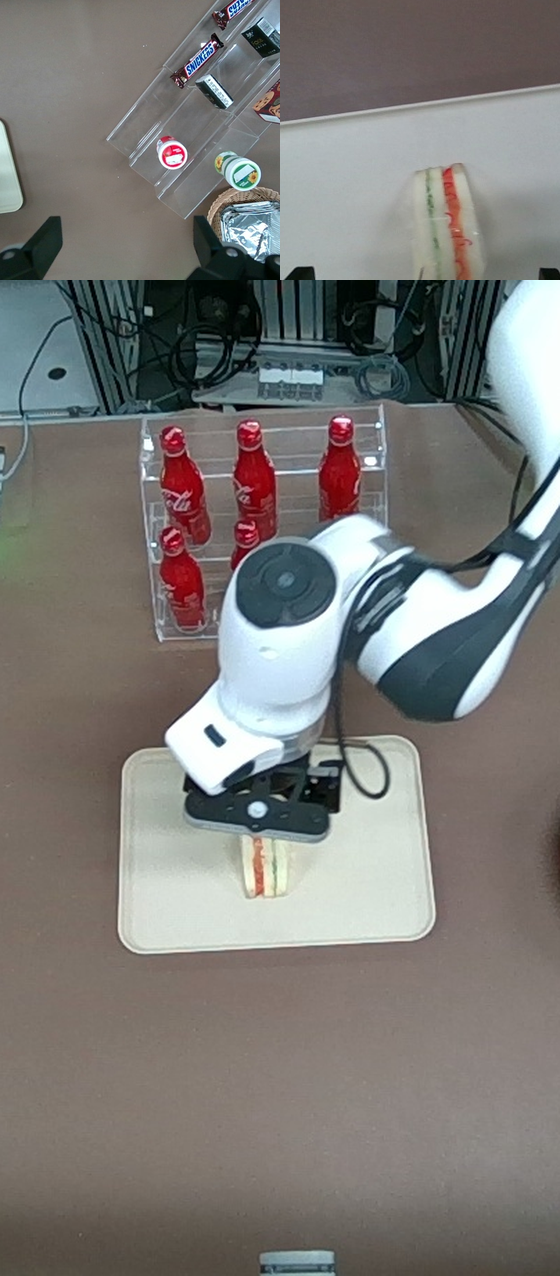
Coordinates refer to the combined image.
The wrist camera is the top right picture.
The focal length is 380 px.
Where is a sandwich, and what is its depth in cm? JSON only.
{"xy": [448, 250], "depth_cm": 30.8}
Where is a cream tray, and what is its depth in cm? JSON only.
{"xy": [319, 196], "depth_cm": 35.7}
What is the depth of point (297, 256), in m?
0.357
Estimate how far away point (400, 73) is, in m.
0.362
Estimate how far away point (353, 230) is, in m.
0.361
